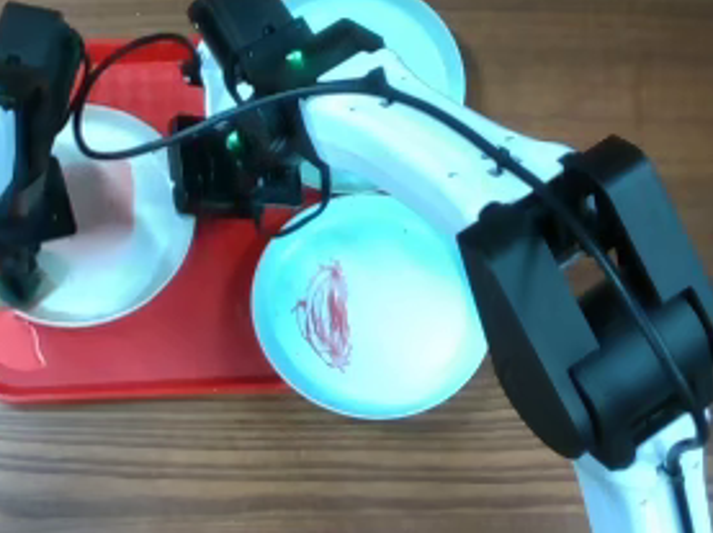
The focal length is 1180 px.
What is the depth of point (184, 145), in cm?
83.8
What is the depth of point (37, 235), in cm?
82.1
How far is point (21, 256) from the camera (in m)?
0.83
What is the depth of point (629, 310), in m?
0.54
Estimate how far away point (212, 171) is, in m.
0.84
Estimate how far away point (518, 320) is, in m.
0.51
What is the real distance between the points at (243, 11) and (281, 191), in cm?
16.0
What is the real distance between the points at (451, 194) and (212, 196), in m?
0.30
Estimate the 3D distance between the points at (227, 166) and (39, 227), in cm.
13.9
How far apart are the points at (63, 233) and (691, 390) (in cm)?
44.0
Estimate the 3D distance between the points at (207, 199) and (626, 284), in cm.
35.1
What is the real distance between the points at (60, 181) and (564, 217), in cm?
40.2
